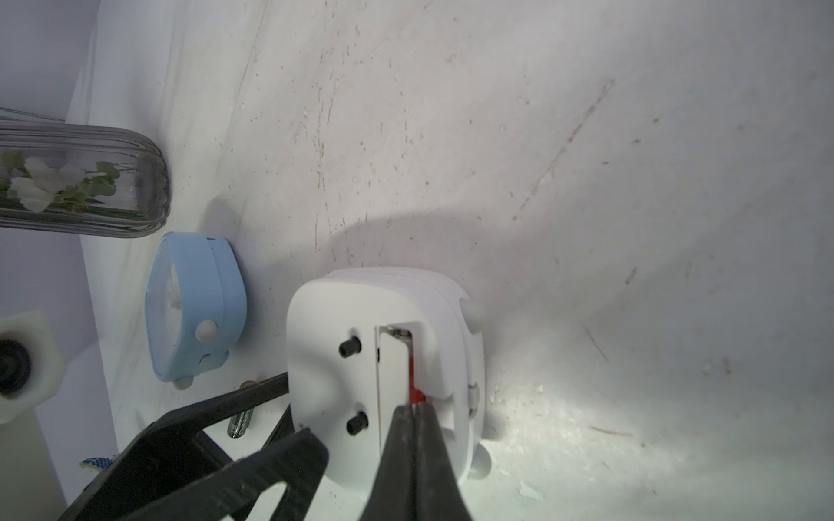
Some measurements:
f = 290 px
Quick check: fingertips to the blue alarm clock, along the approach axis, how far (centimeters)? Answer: Around 9.2 cm to go.
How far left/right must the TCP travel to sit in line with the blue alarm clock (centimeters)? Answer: Around 14.4 cm left.
